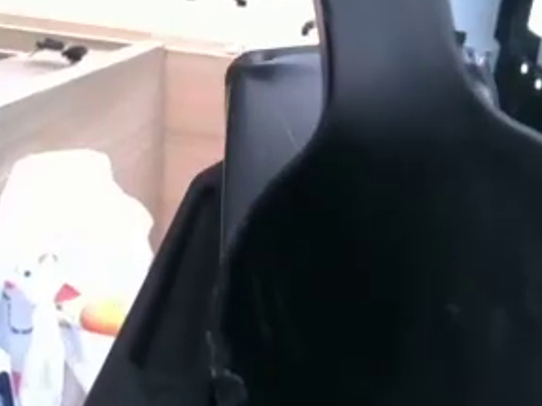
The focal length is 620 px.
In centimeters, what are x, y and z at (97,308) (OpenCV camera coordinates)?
(-14.7, 8.9, 52.3)

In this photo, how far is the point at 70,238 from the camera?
489 millimetres

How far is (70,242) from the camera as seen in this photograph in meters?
0.487

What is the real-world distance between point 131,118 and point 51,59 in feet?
0.374

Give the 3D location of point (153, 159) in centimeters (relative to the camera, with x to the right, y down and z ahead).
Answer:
(-16.6, -6.2, 88.5)

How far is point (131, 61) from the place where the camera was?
74.1cm

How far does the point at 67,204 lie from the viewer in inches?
19.61

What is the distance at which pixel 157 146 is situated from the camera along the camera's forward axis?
89.7cm

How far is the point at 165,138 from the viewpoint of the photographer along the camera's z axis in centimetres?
90.5

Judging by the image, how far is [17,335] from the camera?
0.478 metres

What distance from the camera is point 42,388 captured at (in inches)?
19.21

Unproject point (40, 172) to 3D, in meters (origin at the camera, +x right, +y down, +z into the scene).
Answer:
(-0.183, -0.024, 0.494)

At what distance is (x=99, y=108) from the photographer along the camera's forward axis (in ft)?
2.211
